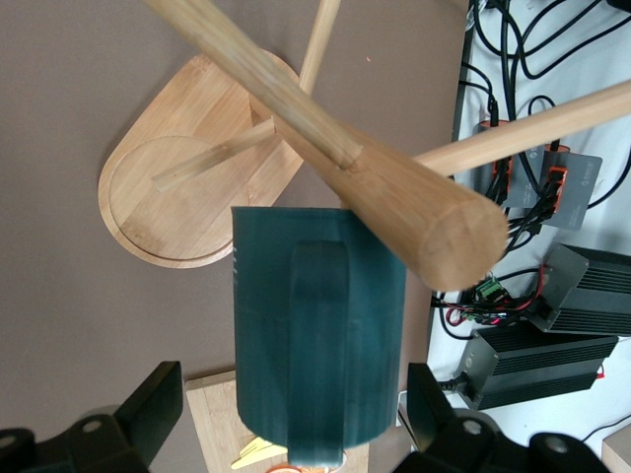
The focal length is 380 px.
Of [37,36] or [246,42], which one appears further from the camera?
[37,36]

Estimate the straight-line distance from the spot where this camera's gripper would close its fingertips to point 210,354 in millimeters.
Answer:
310

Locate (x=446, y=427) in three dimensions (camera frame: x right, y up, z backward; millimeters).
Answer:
(37, -54, -110)

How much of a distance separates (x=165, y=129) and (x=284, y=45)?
0.122m

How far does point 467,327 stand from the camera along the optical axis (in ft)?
1.872

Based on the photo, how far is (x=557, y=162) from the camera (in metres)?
0.433

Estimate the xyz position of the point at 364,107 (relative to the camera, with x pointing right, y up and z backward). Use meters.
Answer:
(0.044, 0.127, -0.364)

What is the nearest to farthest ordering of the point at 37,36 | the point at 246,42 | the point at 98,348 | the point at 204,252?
the point at 246,42 < the point at 37,36 < the point at 204,252 < the point at 98,348

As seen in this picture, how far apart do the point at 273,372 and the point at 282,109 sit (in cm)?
9.4

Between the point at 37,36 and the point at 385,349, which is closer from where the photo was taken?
the point at 385,349

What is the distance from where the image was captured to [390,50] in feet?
1.140

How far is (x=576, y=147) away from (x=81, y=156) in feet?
1.774

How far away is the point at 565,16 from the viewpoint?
391 mm

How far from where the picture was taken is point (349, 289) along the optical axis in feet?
0.410

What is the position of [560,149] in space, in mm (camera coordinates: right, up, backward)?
(279, 106, -437)

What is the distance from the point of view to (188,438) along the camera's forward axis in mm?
495

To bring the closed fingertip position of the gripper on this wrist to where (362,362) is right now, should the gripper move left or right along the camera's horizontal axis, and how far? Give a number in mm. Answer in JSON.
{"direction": "right", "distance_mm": 27}

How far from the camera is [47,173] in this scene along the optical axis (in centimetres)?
31.1

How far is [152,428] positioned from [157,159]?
251 mm

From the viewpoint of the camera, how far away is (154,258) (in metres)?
0.361

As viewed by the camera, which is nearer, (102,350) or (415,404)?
(415,404)

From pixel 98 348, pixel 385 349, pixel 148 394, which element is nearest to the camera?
pixel 148 394

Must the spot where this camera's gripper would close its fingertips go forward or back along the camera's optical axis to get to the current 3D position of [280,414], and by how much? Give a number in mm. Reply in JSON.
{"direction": "back", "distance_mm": 22}

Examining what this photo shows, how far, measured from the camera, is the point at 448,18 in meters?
0.349

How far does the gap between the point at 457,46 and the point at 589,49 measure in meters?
0.173

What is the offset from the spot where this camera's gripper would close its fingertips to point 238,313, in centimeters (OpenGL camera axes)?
(-2.3, 3.2, 0.7)

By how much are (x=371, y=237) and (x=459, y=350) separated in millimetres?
524
